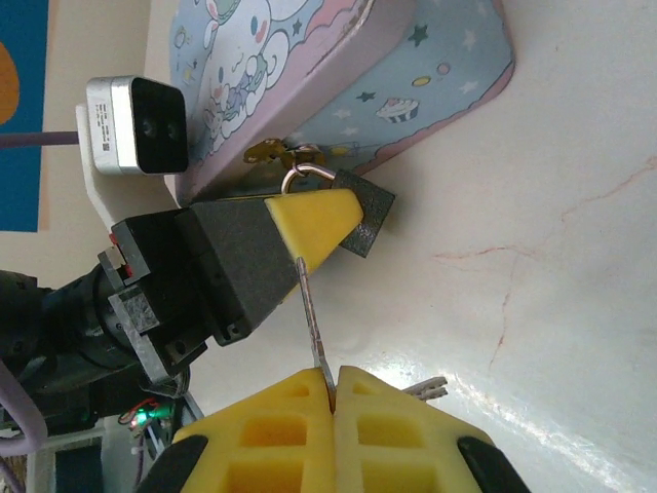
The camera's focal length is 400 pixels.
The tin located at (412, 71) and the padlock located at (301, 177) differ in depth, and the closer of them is the tin.
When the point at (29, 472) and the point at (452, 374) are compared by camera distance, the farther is the point at (29, 472).
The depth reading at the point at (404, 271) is 7.5 inches.
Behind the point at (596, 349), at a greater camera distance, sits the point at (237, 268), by 1.7 inches.
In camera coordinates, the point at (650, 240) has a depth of 4.6 inches.
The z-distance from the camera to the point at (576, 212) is 5.2 inches.
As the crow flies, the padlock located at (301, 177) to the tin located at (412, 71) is 2.9 inches.
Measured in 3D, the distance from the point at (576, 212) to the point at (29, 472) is 40.9 inches.
